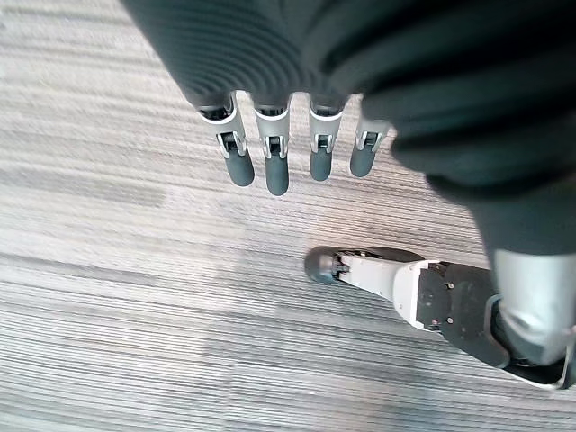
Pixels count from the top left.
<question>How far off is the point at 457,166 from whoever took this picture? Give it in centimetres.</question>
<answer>roughly 6 centimetres</answer>
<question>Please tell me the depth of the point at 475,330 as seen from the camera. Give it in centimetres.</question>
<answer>roughly 19 centimetres</answer>
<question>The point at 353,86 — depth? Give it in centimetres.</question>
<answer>roughly 6 centimetres</answer>
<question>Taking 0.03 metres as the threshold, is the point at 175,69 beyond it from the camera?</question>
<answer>yes</answer>
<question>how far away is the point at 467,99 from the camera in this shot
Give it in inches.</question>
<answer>roughly 2 inches</answer>
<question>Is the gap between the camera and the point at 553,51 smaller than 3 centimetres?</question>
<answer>no</answer>
